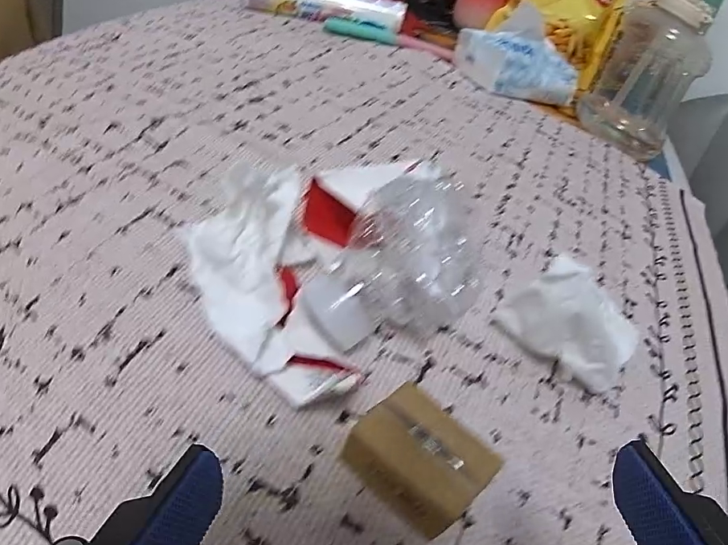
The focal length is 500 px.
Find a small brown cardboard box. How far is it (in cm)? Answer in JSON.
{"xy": [408, 449], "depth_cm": 15.4}
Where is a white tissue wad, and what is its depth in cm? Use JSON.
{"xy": [565, 319], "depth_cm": 21.0}
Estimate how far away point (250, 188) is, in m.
0.195
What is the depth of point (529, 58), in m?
0.496
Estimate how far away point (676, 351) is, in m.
0.291
